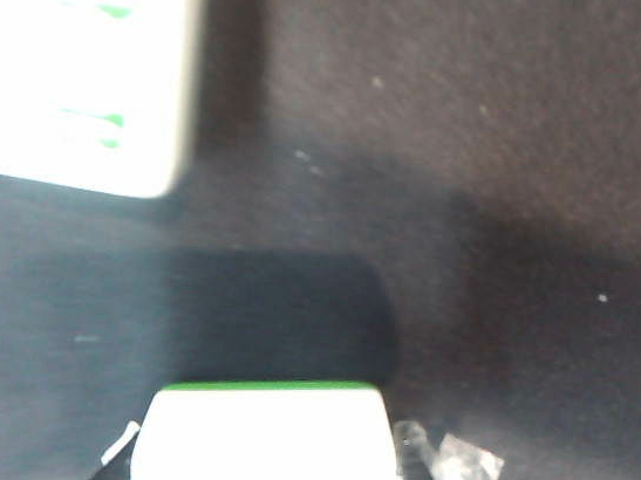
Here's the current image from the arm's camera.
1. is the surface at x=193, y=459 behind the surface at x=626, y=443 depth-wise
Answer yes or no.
No
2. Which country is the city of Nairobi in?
Nairobi is in Kenya.
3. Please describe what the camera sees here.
A dark, speckled surface fills most of the view, with shadows falling across it. A white, tile-like object with green markings is partly visible in the top left corner, and a bright white block with a green edge sits at the bottom, with what look like gripper tips beside it. The picture is somewhat blurry and the white areas are overexposed.
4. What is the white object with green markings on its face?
It looks like a game tile, possibly a mahjong tile, though it's too washed out to be certain.
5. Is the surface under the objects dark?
Yes, the surface is dark, with a few pale specks on it.
